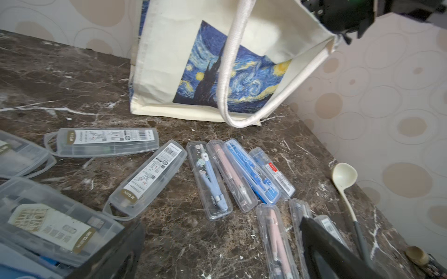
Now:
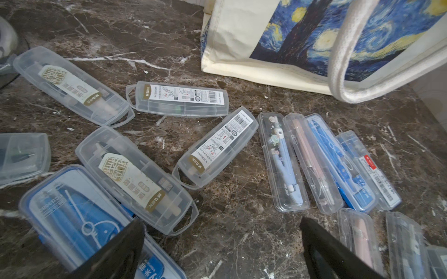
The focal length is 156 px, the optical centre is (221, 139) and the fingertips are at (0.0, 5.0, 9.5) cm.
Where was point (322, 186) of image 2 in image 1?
[241, 191]
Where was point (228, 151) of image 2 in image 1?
[160, 179]
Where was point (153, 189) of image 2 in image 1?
[81, 229]
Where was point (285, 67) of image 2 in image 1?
[203, 107]
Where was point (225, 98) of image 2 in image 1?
[155, 134]
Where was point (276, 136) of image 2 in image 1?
[202, 159]
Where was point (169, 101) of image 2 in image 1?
[97, 143]
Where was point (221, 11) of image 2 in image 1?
[142, 71]
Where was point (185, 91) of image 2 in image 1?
[114, 132]
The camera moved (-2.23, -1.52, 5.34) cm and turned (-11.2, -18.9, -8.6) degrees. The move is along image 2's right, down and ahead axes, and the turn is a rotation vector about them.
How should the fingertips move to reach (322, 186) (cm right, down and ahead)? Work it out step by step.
Same point in image 1: (241, 191)
Lens distortion: small
With the camera's turn undone = (241, 191) rotated by (11.2, 18.9, 8.6) degrees = (289, 168)
Parallax in x = 289 - 322 = -33 px
Pixels from centre = 289 - 221 = 68 px
Depth = (focal length × move right - pixels from centre × move ahead) / parallax = (156 × (-2.23) - 68 × 5.34) / (-33) = (-347.88 - 363.12) / (-33) = -711 / (-33) = 21.5 cm
Right of the camera ≈ 13.9 cm
Down from the camera ≈ 6.1 cm
From the fingertips = (right, down, depth) - fingertips = (13.9, 6.1, 21.5) - (0.0, 5.0, 9.5) = (13.9, 1.1, 12.0) cm
Between the fingers? no
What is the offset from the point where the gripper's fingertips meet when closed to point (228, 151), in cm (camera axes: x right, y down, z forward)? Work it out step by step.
Same point in image 1: (160, 179)
Lens distortion: small
With the camera's turn undone = (160, 179) rotated by (11.2, 18.9, 8.6) degrees = (213, 141)
Parallax in x = 213 - 228 = -15 px
Pixels from centre = 213 - 221 = -8 px
Depth = (focal length × move right - pixels from centre × move ahead) / parallax = (156 × (-2.23) - (-8) × 5.34) / (-15) = (-347.88 - (-42.72)) / (-15) = -305.16 / (-15) = 20.3 cm
Right of the camera = (x - centre x) × depth / focal length = (228 - 221) × 20.3 / 156 = 0.9 cm
Down from the camera = (y - centre y) × depth / focal length = (151 - 139) × 20.3 / 156 = 1.6 cm
From the fingertips = (right, down, depth) - fingertips = (0.9, 1.6, 20.3) - (0.0, 5.0, 9.5) = (0.9, -3.4, 10.8) cm
Between the fingers? no
